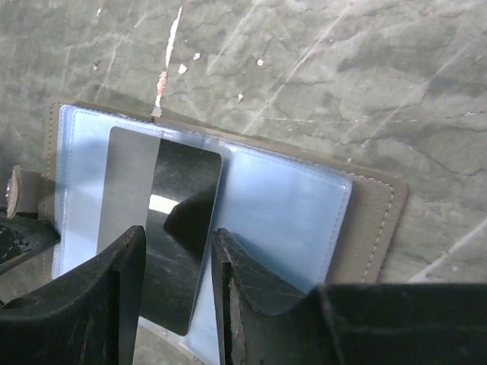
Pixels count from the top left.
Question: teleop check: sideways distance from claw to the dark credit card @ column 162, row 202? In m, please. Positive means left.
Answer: 0.010

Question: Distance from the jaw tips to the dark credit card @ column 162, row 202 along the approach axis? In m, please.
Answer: 0.015

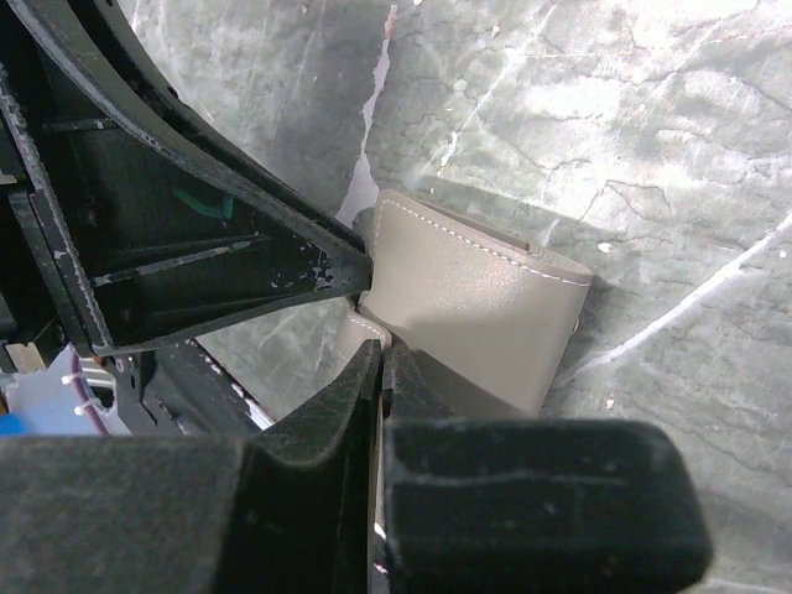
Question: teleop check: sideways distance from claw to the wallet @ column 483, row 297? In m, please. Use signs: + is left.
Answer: -0.024

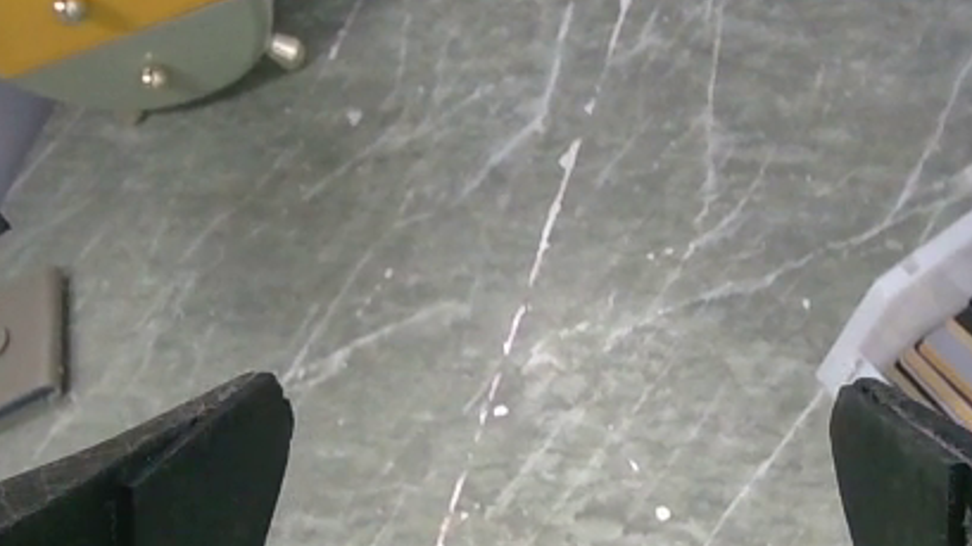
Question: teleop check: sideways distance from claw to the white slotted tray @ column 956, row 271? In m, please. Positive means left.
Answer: -0.163

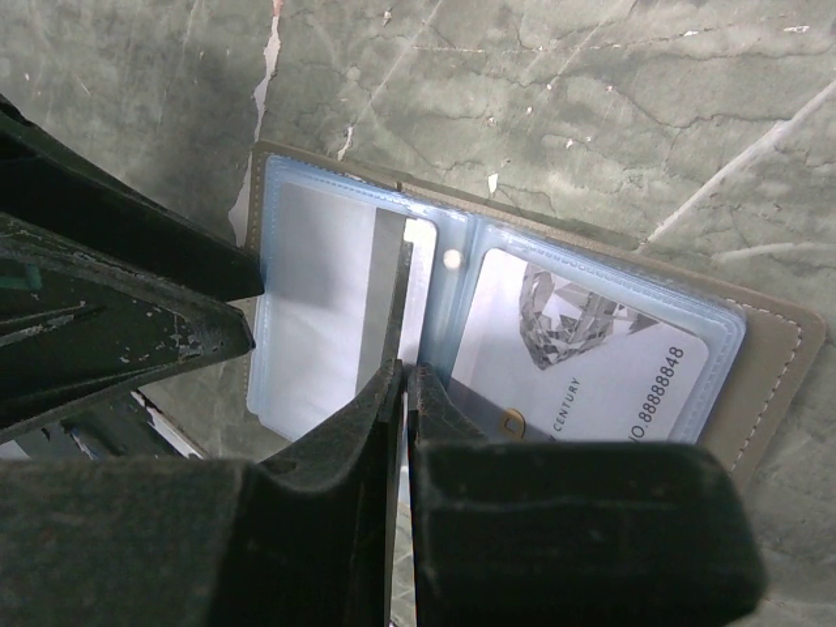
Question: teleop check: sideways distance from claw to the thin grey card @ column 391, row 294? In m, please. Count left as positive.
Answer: 0.007

